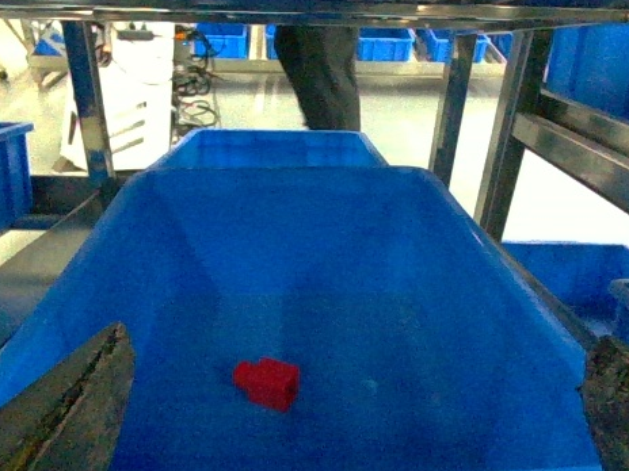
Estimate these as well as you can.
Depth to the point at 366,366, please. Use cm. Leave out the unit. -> 55.6
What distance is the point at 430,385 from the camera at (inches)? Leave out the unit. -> 20.9
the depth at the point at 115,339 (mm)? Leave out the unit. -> 95
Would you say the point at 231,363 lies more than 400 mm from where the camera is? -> Yes
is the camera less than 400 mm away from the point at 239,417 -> No
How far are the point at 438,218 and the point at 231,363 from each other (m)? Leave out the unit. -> 0.256
